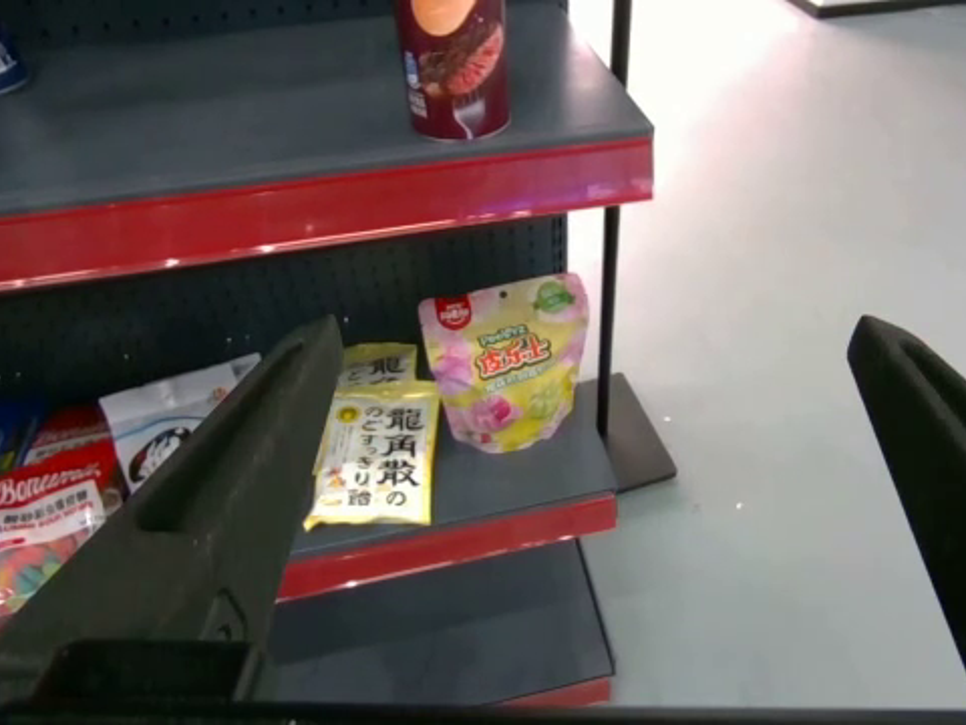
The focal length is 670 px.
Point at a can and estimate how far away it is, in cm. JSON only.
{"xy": [451, 29], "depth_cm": 38.0}
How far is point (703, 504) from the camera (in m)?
1.415
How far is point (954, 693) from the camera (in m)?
1.140
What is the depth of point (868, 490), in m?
1.442
